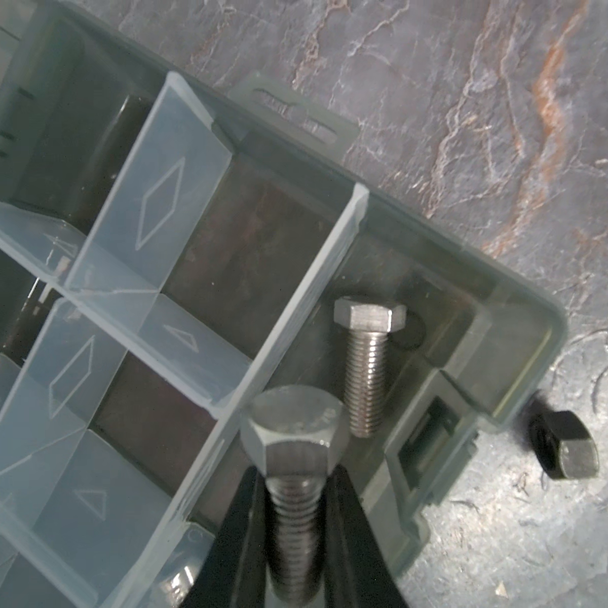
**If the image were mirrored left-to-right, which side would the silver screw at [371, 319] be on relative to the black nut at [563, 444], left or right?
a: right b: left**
a

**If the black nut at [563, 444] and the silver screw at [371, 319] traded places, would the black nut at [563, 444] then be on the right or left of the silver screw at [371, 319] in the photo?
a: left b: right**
a

